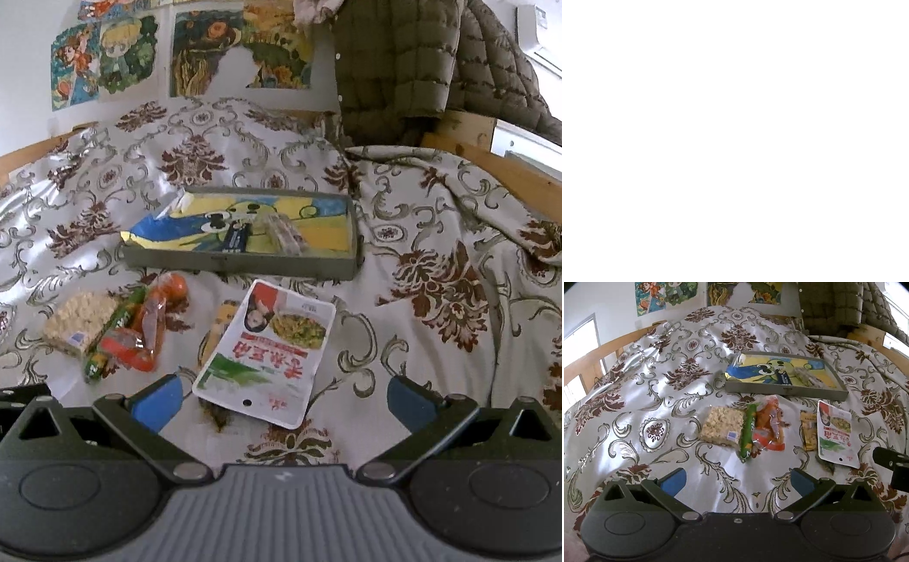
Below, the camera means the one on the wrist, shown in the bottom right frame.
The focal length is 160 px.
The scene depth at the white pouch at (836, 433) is 11.3 inches.
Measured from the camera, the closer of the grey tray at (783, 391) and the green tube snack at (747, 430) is the green tube snack.
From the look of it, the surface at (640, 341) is 22.9 inches from the camera.
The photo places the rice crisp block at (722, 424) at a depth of 12.1 inches.
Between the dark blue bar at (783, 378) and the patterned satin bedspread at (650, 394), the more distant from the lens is the dark blue bar.
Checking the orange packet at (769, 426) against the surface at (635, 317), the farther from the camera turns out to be the surface at (635, 317).
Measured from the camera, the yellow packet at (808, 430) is 12.4 inches away.
